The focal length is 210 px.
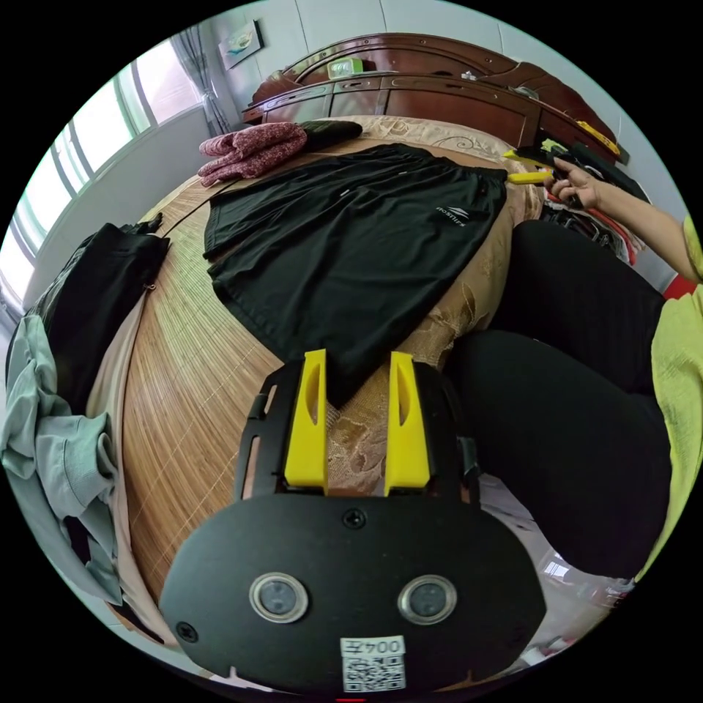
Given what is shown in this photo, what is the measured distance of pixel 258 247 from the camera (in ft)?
0.83

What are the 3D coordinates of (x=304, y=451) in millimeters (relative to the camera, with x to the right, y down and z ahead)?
(-18, 34, 69)

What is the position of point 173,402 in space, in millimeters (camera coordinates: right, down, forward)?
(-208, 52, 180)

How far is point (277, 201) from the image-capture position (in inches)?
11.43

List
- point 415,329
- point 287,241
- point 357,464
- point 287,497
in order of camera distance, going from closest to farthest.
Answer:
point 287,497
point 357,464
point 415,329
point 287,241

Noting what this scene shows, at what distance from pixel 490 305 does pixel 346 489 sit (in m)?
0.28

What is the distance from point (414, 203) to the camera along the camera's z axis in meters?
0.25

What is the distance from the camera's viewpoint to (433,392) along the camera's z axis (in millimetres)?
92

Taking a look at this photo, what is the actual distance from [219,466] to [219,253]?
1.020 feet

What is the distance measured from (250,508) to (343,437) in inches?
4.40

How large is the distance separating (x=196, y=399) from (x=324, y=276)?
0.634ft

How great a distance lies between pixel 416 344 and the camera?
181 millimetres

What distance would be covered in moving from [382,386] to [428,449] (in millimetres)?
99

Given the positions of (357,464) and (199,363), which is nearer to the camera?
(357,464)

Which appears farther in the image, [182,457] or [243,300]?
[243,300]

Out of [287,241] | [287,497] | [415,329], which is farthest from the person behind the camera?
[287,241]

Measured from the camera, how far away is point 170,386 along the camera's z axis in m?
0.19

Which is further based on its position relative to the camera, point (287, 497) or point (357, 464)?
point (357, 464)

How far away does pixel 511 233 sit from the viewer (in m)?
0.25

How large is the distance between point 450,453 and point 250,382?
0.567ft

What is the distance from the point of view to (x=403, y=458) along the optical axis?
0.221ft

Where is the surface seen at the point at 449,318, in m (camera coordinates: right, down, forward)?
(0.095, -0.039, 0.191)

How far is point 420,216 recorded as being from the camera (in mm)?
240
